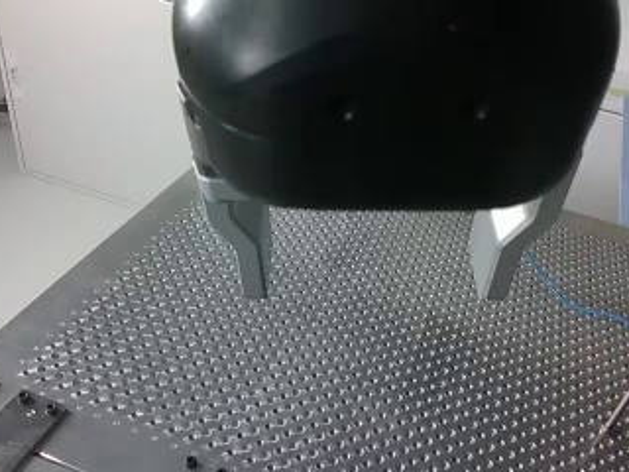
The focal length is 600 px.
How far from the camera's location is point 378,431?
1.924 feet

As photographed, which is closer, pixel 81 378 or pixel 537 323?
pixel 81 378

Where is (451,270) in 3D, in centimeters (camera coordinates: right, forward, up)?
(18.9, 82.0, -4.8)

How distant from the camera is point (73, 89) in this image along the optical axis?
183.1 cm

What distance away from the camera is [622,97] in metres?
1.30

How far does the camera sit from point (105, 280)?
715 millimetres

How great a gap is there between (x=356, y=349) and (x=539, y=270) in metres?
0.33

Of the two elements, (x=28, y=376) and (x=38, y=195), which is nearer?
(x=28, y=376)

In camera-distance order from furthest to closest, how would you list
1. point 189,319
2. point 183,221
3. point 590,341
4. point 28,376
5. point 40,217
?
point 40,217 → point 183,221 → point 590,341 → point 189,319 → point 28,376

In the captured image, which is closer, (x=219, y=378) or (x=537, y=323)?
(x=219, y=378)

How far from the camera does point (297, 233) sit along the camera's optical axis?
0.84 m

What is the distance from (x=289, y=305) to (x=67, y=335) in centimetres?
24.5

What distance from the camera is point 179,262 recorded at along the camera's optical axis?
0.76 metres

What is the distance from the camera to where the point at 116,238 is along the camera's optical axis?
2.560 ft

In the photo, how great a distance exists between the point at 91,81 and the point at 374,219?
48.73 inches

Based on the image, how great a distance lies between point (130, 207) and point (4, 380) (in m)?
1.51

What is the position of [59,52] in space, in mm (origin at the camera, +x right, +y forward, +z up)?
(-737, 1777, 532)

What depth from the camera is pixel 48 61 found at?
71.26 inches

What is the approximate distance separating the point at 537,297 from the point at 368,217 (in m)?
0.27

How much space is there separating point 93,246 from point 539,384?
157.0cm

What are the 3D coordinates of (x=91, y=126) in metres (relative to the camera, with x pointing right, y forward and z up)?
(-0.691, 1.889, 0.337)

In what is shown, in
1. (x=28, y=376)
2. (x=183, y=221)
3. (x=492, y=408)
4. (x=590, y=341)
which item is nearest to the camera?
(x=28, y=376)

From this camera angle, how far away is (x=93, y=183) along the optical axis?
2027mm
